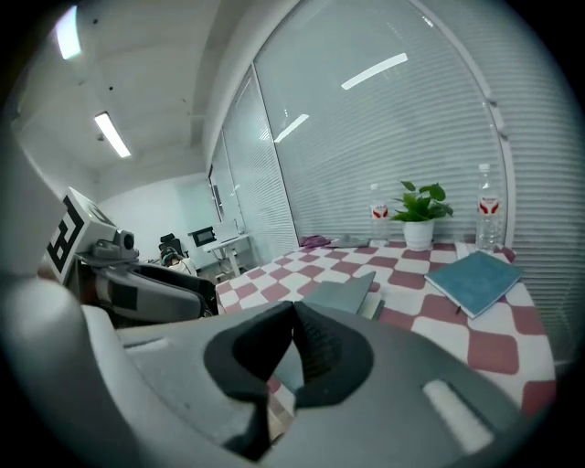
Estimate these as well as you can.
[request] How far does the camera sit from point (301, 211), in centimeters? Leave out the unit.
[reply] 90.9
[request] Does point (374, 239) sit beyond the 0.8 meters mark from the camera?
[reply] No.
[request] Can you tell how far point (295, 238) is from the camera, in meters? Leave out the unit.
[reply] 1.027
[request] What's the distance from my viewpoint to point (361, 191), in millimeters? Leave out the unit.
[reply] 560
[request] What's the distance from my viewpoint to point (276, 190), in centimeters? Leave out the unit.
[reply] 103.1
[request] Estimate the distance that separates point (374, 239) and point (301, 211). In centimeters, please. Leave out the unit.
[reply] 51.6
